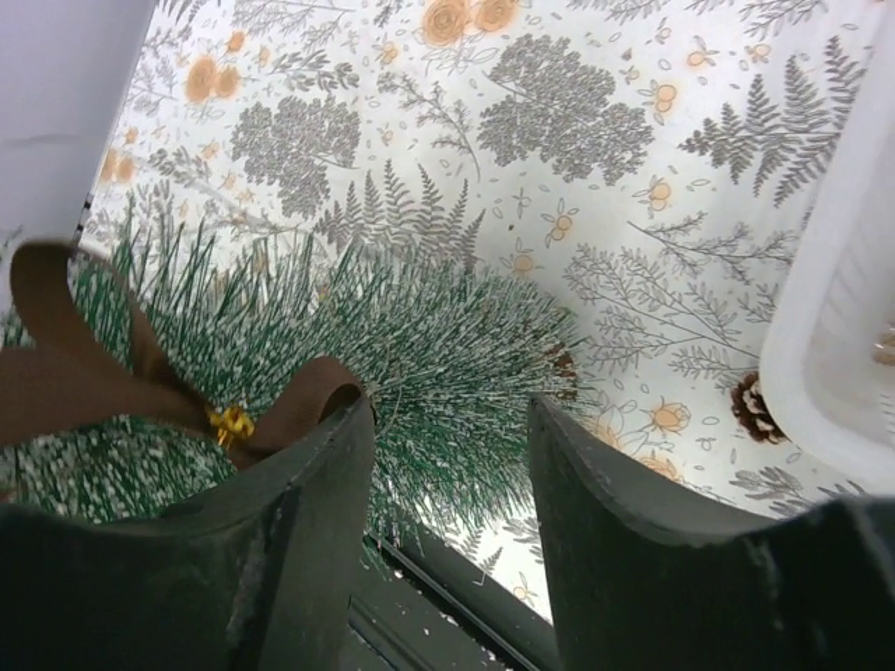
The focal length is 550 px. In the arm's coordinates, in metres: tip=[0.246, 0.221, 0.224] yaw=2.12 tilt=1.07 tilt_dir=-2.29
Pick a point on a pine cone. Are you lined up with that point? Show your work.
Pine cone: at (750, 408)
Going straight down, the gripper lands at: (621, 409)
Error right in the picture ~ 0.070 m
Error up in the picture ~ -0.001 m
Picture right, in the arm's axes = (cos(yaw), sin(yaw)) = (cos(2.12), sin(2.12)) = (-0.522, 0.853)
Picture up, in the arm's axes = (-sin(yaw), cos(yaw)) = (-0.853, -0.522)
Move = error right * picture right + error up * picture up = 0.070 * (-0.522, 0.853) + (-0.001) * (-0.853, -0.522) = (-0.036, 0.060) m
Goal = tip + move = (0.246, 0.221) + (-0.036, 0.060) = (0.210, 0.281) m
Length of the move = sqrt((-0.036)**2 + 0.060**2) = 0.070 m
Lined up (within 0.02 m)? 0.070 >= 0.02, so no
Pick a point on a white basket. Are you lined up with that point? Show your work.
White basket: at (828, 394)
Going straight down, the gripper lands at: (621, 409)
Error right in the picture ~ 0.098 m
Error up in the picture ~ 0.005 m
Picture right, in the arm's axes = (cos(yaw), sin(yaw)) = (cos(2.12), sin(2.12)) = (-0.522, 0.853)
Picture up, in the arm's axes = (-sin(yaw), cos(yaw)) = (-0.853, -0.522)
Move = error right * picture right + error up * picture up = 0.098 * (-0.522, 0.853) + 0.005 * (-0.853, -0.522) = (-0.055, 0.081) m
Goal = tip + move = (0.246, 0.221) + (-0.055, 0.081) = (0.191, 0.302) m
Length of the move = sqrt((-0.055)**2 + 0.081**2) = 0.098 m
Lined up (within 0.02 m)? 0.098 >= 0.02, so no
